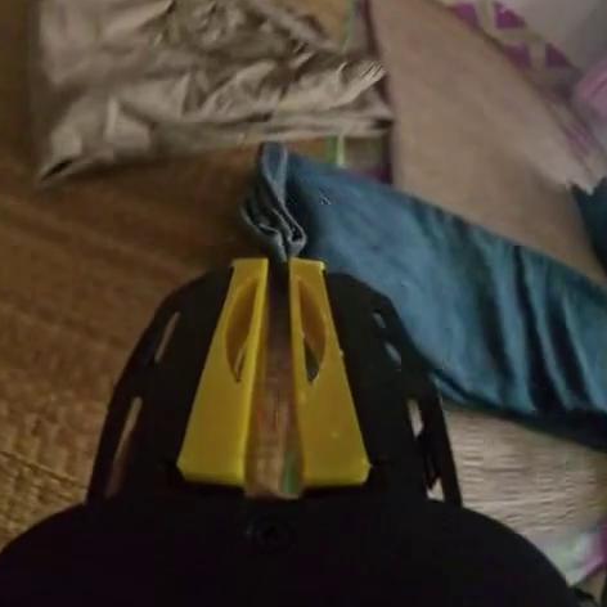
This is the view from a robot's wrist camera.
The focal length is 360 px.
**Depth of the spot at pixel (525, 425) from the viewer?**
359 millimetres

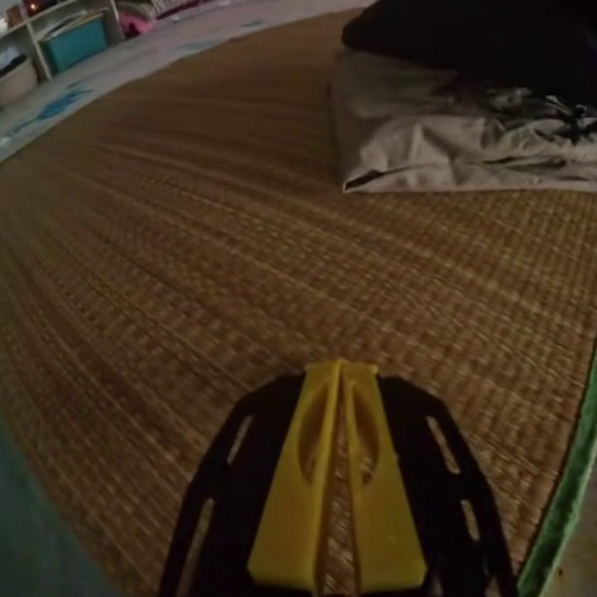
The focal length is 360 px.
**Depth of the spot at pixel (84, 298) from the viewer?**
278 millimetres

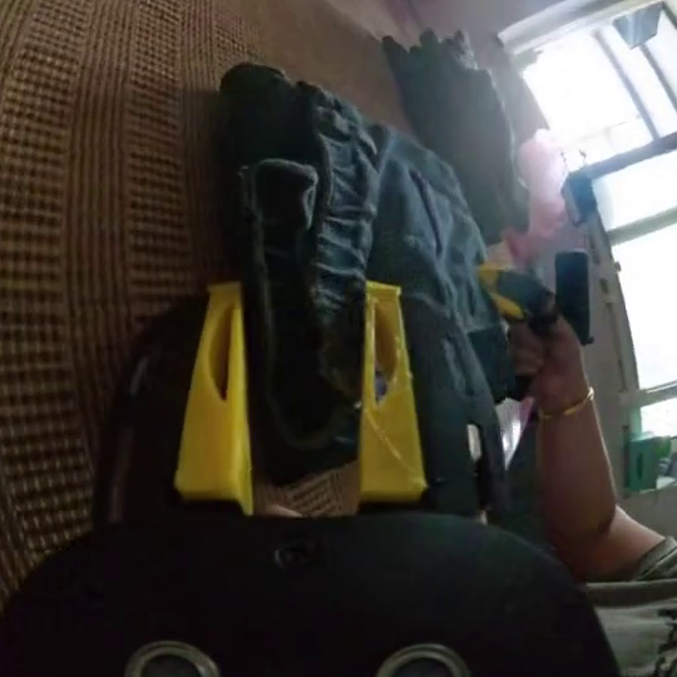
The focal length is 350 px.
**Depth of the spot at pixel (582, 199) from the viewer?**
1079 millimetres

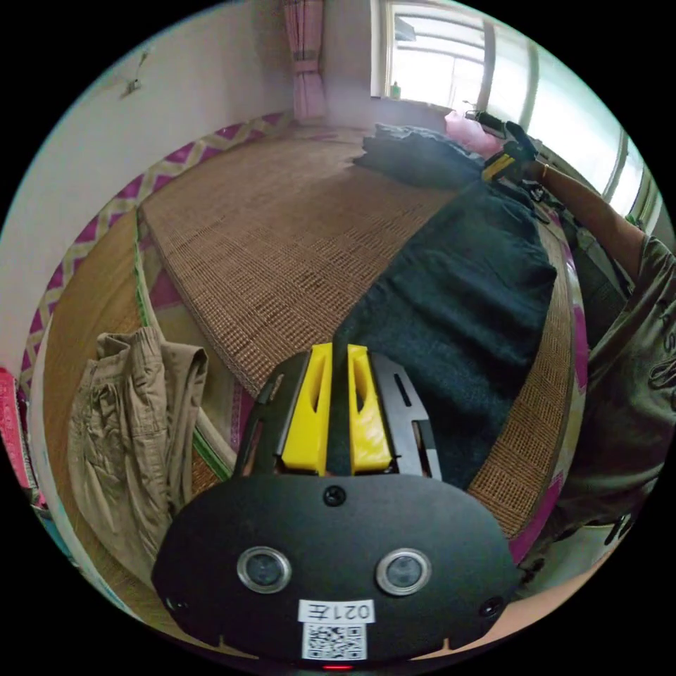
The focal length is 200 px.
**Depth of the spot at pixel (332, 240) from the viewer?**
307 millimetres

